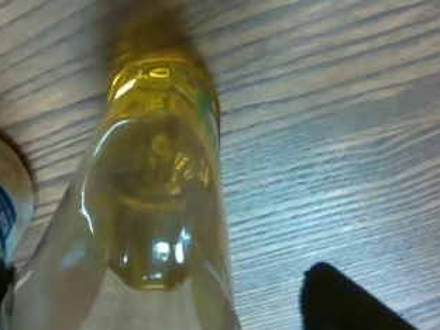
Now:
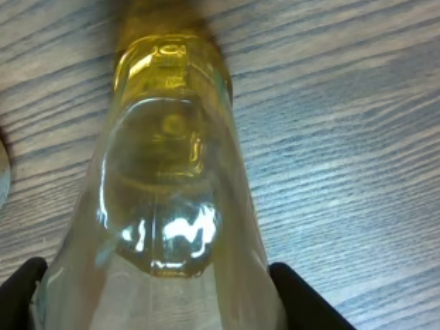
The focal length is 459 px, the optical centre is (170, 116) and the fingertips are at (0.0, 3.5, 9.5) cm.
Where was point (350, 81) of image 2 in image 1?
[361, 111]
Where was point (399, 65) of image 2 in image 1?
[408, 96]
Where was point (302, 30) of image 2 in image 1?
[314, 63]
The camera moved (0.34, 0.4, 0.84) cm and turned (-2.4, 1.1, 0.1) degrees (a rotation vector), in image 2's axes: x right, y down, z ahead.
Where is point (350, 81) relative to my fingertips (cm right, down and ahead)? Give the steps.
In image 1: (361, 111)
Lens distortion: small
Corrected for the turn = (361, 111) rotated by (2.4, -1.1, -0.1) degrees = (351, 92)
Shift in y = 92 - 81 = 11 px
Pixels from centre = 92 - 116 = -24 px
Depth = (focal length · move down - pixels from centre · move ahead) / shift = (459 · 0.4 - (-24) · 0.84) / 11 = (183.6 - (-20.16)) / 11 = 203.76 / 11 = 18.5 cm
Right of the camera = (x - centre x) · depth / focal length = (350 - 170) · 18.5 / 459 = 7.3 cm
Down from the camera = (y - centre y) · depth / focal length = (81 - 116) · 18.5 / 459 = -1.4 cm
Offset = (right, down, depth) - fingertips = (7.3, -1.4, 18.5) - (0.0, 3.5, 9.5) = (7.3, -4.9, 9.0) cm
Would closing now pinch that exact spot? no
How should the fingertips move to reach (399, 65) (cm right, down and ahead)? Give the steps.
In image 1: (408, 96)
Lens distortion: small
Corrected for the turn = (408, 96) rotated by (2.4, -1.1, -0.1) degrees = (398, 77)
Shift in y = 77 - 65 = 12 px
Pixels from centre = 77 - 116 = -39 px
Depth = (focal length · move down - pixels from centre · move ahead) / shift = (459 · 0.4 - (-39) · 0.84) / 12 = (183.6 - (-32.76)) / 12 = 216.36 / 12 = 18.0 cm
Right of the camera = (x - centre x) · depth / focal length = (399 - 170) · 18.0 / 459 = 9.0 cm
Down from the camera = (y - centre y) · depth / focal length = (65 - 116) · 18.0 / 459 = -2.0 cm
Offset = (right, down, depth) - fingertips = (9.0, -2.0, 18.0) - (0.0, 3.5, 9.5) = (9.0, -5.5, 8.5) cm
Would closing now pinch that exact spot? no
